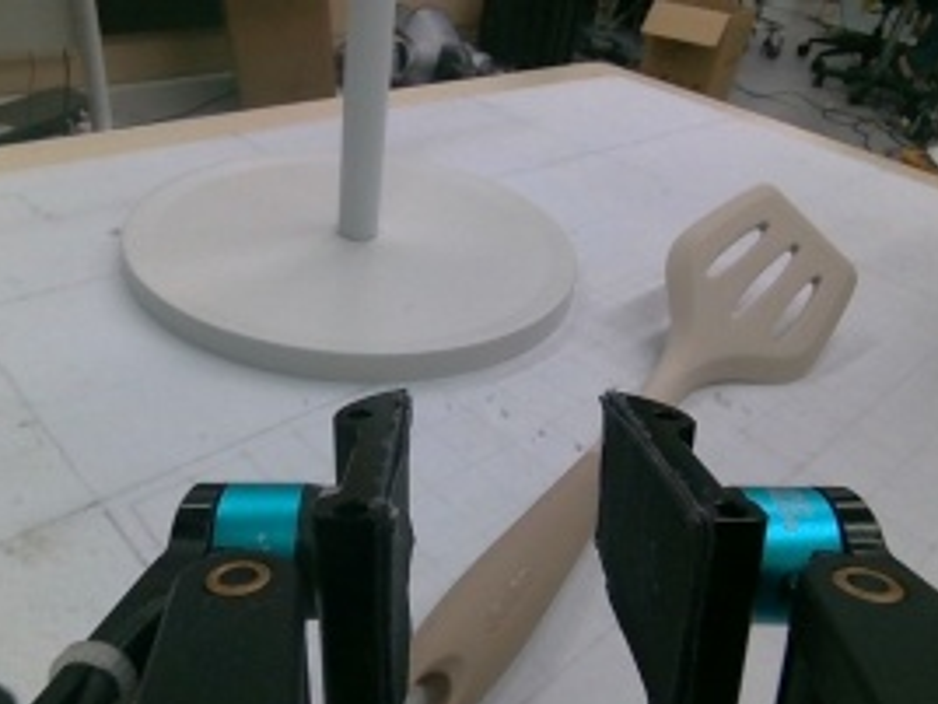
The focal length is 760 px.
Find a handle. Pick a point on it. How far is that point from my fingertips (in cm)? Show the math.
Where the fingertips would meet: at (499, 470), depth ≈ 11.4 cm
Handle: at (474, 635), depth ≈ 18.6 cm
Forward = object depth − fingertip depth = 18.6 − 11.4 = 7.2 cm
Right of the fingertips ≈ 0.0 cm
Down from the fingertips ≈ 4.5 cm
Total distance = √(forward² + right² + down²) = √(7.2² + 0.0² + 4.5²) = 8.5 cm
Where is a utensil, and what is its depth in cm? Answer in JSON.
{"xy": [729, 288], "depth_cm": 32.3}
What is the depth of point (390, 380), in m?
0.290
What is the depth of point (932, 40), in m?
3.450
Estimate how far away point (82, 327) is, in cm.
29.8
